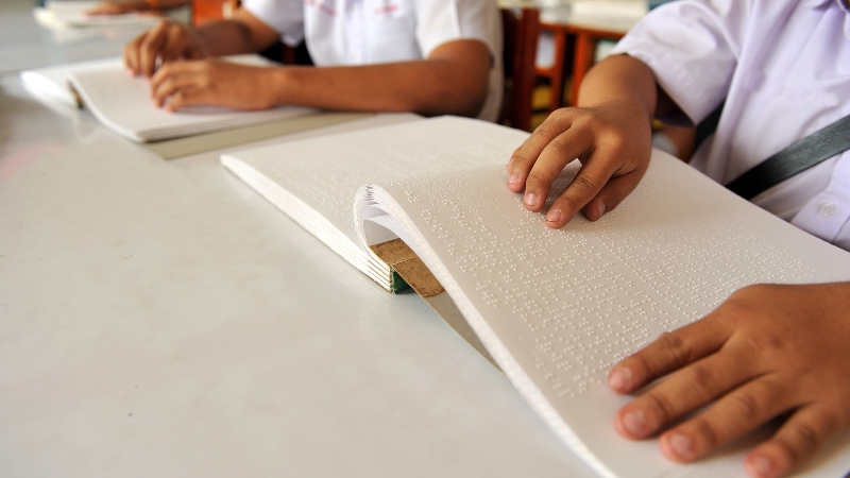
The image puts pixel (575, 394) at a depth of 18.5 in.
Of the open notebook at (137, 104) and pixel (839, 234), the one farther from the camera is the open notebook at (137, 104).
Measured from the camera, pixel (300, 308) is 22.7 in away.
